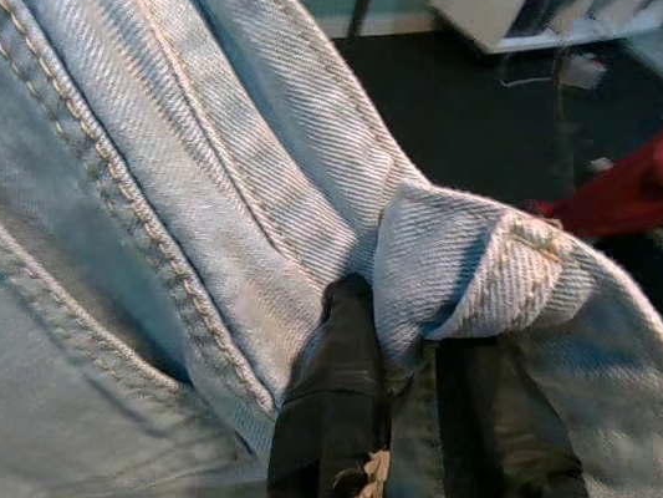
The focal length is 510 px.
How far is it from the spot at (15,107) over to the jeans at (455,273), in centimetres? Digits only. 7.7
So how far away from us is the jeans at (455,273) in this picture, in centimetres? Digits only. 6.8
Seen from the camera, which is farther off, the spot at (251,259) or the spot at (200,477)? spot at (200,477)
